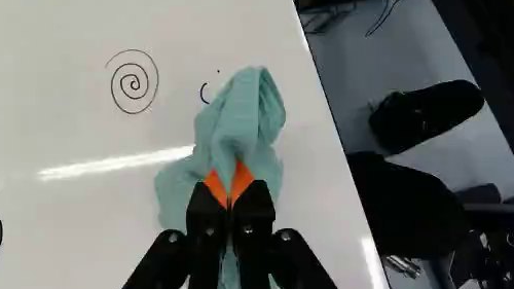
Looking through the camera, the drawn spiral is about 36.6 cm away.
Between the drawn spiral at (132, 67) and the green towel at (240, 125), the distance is 24.9 cm.
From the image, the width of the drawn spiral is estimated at 6.7 cm.
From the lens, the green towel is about 19.2 cm away.
